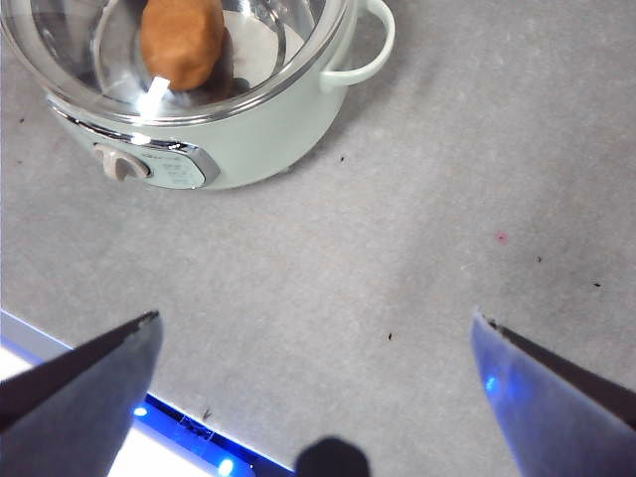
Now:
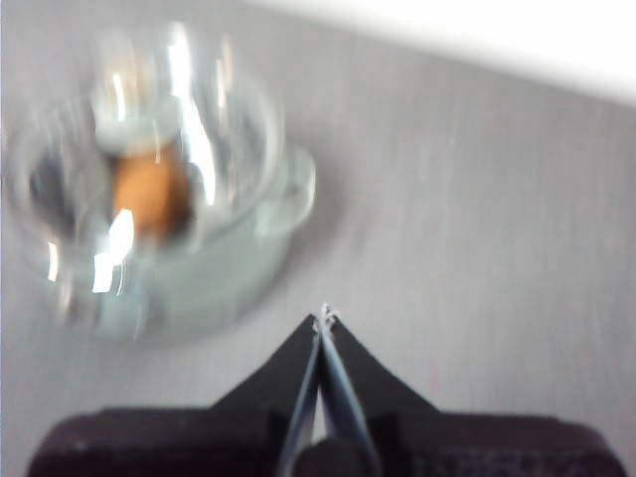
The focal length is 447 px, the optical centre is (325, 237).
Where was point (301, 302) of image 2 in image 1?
[363, 170]
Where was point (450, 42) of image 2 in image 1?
out of view
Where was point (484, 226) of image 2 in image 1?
[575, 76]
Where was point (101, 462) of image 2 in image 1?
on the gripper
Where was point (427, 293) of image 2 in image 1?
[503, 160]
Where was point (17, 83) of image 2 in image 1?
out of view
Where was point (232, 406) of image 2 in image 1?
on the gripper
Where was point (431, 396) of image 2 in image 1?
[499, 269]
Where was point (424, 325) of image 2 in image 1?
[497, 196]
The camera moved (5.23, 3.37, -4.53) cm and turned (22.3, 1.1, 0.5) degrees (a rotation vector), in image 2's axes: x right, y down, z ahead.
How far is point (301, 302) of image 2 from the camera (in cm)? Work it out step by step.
Match in image 1: (363, 170)
Lens distortion: small
Without the rotation = (363, 170) rotated by (-22.3, -1.1, -0.5) degrees = (355, 346)
Shift in x = 355 - 301 = 54 px
Pixels from centre = 355 - 325 = 30 px
Depth = (focal length · move right - pixels from centre · move ahead) / shift = (447 · 5.23 - 30 · (-4.53)) / 54 = (2337.81 - (-135.9)) / 54 = 2473.71 / 54 = 45.8 cm
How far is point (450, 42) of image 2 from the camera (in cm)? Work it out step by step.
Match in image 1: out of view, so can't triangulate
Depth by eye ≈ 72.2 cm
